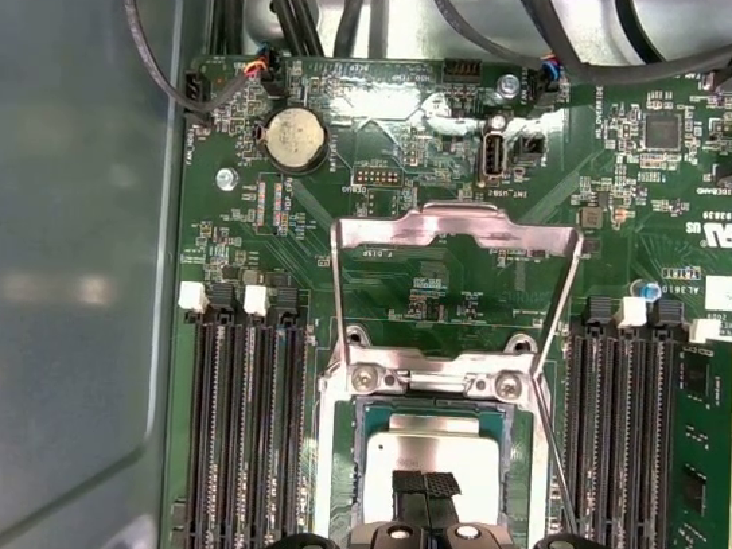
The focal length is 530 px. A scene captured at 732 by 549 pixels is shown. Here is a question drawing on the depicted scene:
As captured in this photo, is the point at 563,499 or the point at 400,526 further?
the point at 563,499

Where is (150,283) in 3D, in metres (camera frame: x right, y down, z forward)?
(-0.070, 0.003, 0.174)

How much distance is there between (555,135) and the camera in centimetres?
17.6

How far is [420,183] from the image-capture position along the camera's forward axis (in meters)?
0.179

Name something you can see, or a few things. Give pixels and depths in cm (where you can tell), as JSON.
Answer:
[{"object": "coin battery", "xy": [295, 137], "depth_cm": 17.7}, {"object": "cpu cover", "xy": [452, 218]}, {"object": "case wall", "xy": [59, 272], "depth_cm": 12.9}, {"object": "green memory stick", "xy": [701, 460], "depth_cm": 15.0}]

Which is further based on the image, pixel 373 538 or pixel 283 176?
pixel 283 176

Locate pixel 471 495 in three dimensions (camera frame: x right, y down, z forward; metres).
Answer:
(0.033, 0.069, 0.165)

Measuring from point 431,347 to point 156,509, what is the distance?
0.108 meters

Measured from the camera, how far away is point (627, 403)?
0.554ft

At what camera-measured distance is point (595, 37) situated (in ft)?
0.620

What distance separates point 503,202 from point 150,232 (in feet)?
0.379

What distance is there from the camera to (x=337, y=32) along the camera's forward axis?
0.200 metres

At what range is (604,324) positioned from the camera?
0.168 m

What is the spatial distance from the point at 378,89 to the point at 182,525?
16.2 centimetres

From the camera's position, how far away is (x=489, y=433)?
170mm

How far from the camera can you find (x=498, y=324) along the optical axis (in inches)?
6.93

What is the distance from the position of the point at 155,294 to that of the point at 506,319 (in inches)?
4.59
